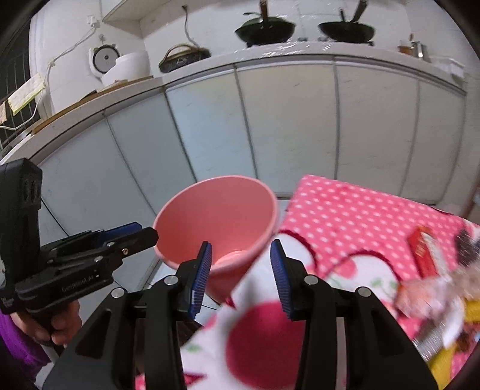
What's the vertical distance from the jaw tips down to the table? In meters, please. 0.092 metres.
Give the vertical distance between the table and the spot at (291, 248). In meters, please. 0.000 metres.
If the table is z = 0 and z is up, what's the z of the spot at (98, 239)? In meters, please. 0.101 metres.
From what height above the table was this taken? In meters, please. 0.202 metres.
